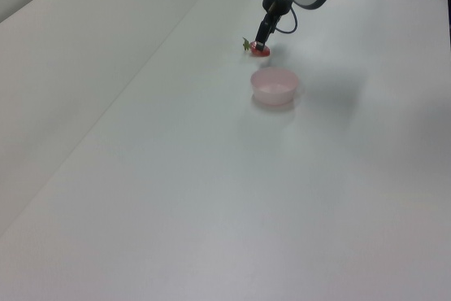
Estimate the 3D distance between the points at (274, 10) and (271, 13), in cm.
1.2
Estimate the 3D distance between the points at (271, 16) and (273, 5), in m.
0.034
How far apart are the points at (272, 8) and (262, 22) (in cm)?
4.2
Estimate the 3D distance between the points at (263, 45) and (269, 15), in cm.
9.0
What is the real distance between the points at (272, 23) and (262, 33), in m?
0.043
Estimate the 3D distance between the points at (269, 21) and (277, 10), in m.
0.036
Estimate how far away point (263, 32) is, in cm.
127.7
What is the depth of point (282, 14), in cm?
127.0
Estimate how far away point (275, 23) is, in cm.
130.1
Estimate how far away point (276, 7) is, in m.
1.254
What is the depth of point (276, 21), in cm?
130.0
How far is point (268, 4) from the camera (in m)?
1.260
